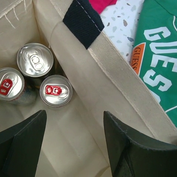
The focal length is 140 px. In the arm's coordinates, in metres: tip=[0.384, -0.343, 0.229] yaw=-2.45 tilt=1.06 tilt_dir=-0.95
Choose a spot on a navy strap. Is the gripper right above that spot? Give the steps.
Navy strap: pixel (83, 20)
Spot straight below the gripper: (66, 117)
Gap right in the picture ≈ 0.004 m
Gap up in the picture ≈ 0.083 m
Picture right, in the arm's axes = (cos(yaw), sin(yaw)) = (cos(-2.45), sin(-2.45)) = (-0.770, -0.638)
Picture up, in the arm's axes = (-sin(yaw), cos(yaw)) = (0.638, -0.770)
Move = gap right × picture right + gap up × picture up = 0.004 × (-0.770, -0.638) + 0.083 × (0.638, -0.770) = (0.050, -0.066) m
Goal = tip + move = (0.384, -0.343) + (0.050, -0.066) = (0.434, -0.409) m
Length of the move = √(0.050² + (-0.066)²) = 0.083 m
Lined up (within 0.02 m)? 0.083 ≥ 0.02, so no
